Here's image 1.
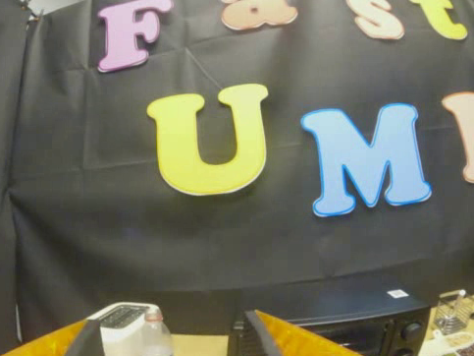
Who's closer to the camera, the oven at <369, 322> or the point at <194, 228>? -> the oven at <369, 322>
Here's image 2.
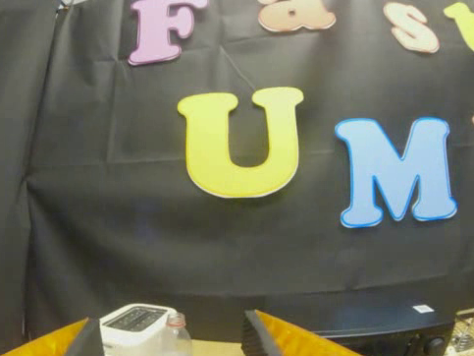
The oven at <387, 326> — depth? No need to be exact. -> about 0.43 meters
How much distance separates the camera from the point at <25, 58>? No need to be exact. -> about 0.88 meters
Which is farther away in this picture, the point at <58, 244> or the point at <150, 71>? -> the point at <150, 71>
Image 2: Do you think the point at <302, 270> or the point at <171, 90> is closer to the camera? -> the point at <302, 270>
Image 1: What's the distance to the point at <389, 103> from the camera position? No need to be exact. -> about 0.86 meters
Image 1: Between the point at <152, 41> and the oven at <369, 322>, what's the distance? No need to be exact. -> about 1.12 meters
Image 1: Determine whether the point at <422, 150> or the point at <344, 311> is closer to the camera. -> the point at <344, 311>
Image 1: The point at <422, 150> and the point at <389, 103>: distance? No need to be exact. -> about 0.18 meters
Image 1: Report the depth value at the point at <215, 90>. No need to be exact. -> about 0.92 meters
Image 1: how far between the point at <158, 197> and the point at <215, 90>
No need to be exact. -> about 0.40 meters
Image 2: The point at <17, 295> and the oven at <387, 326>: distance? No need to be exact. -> about 0.96 meters
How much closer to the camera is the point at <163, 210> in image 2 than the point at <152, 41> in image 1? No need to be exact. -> 0.17 meters
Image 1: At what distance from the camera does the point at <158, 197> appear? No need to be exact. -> about 0.85 meters
